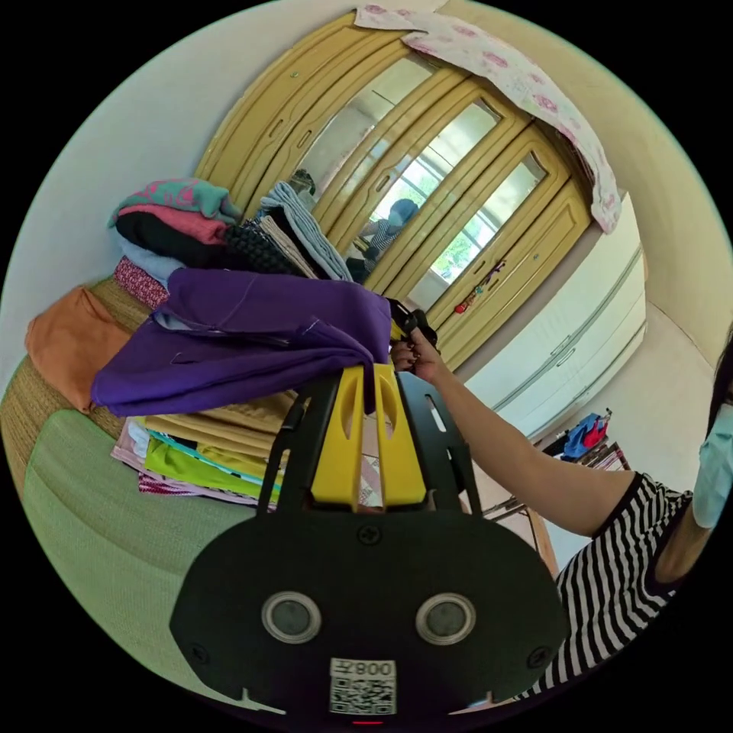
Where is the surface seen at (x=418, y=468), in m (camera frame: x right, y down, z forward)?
(0.018, 0.033, 0.070)

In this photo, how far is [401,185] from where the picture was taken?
703 millimetres

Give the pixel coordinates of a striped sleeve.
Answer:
(611, 573)

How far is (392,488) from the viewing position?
0.064 metres

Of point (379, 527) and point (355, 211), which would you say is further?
point (355, 211)

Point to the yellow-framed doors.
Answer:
[427, 192]

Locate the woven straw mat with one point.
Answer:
(30, 397)

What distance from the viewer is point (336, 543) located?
0.044 m

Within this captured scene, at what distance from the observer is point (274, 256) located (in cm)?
36.4

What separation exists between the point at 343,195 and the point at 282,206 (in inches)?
22.10

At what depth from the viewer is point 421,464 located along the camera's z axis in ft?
0.232

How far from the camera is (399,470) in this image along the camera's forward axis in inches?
2.73

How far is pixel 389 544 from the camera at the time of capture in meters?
0.044

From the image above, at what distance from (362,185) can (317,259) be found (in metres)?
0.652

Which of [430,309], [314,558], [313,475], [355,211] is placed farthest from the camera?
[430,309]

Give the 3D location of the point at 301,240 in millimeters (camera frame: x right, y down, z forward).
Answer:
(-134, -265, 369)

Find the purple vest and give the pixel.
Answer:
[252,337]

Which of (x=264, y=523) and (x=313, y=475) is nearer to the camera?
(x=264, y=523)

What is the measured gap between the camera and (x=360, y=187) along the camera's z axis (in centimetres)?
70.7

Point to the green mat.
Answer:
[99, 534]

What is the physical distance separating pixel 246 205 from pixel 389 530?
1.104m

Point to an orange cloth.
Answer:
(64, 343)

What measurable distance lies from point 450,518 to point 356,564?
2.8 centimetres
